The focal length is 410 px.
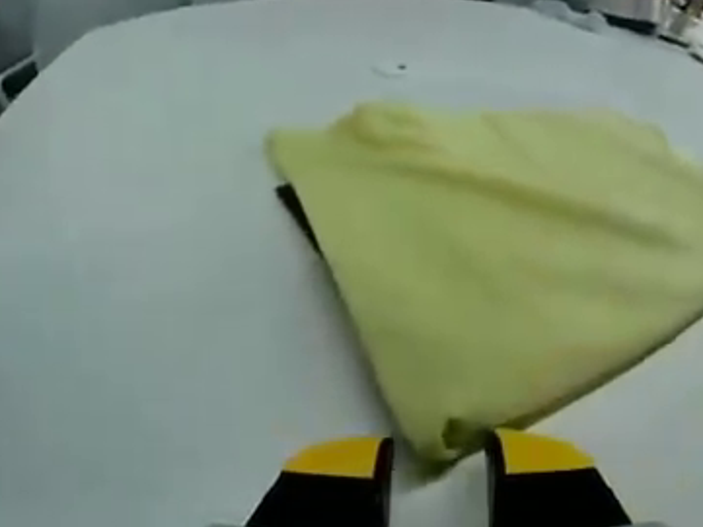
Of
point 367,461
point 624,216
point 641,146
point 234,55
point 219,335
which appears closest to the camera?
point 367,461

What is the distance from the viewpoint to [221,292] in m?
0.17

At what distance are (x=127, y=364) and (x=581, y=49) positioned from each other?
79.9 centimetres

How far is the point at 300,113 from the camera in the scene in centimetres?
30.0

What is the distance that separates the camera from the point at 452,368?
0.461ft

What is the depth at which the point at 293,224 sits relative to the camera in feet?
0.67

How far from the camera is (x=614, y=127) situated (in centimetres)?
31.5

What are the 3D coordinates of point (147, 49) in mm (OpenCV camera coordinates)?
(-301, -286, 471)

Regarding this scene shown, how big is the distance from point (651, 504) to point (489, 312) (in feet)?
0.33

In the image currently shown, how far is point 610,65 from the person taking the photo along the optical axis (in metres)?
0.54

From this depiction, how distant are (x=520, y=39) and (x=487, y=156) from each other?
1.562ft

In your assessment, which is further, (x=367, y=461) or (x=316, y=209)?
(x=316, y=209)

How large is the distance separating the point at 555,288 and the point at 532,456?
0.10 m

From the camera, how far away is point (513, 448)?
92mm

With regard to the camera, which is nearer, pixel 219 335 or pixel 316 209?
pixel 219 335

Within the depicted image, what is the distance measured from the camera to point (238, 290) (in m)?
0.17

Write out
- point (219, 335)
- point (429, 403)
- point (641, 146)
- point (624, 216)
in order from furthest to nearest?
point (641, 146) → point (624, 216) → point (219, 335) → point (429, 403)

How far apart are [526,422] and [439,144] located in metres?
0.19

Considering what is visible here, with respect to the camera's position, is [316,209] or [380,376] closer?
[380,376]

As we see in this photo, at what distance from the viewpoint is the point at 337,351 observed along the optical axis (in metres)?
0.15

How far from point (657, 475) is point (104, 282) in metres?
0.25

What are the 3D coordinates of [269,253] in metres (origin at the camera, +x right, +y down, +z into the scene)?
(-0.038, -0.004, 0.190)

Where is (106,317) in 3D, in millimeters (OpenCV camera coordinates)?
(-111, 24, 160)
